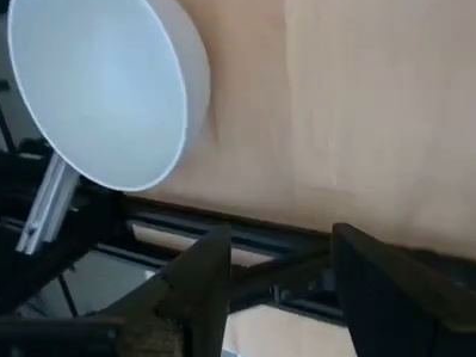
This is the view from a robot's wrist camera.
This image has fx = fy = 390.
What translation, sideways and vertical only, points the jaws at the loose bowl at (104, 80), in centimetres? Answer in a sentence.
Shift 12.5 cm to the left and 1.6 cm up.
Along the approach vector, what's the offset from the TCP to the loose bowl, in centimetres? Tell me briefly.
Around 22.6 cm forward.
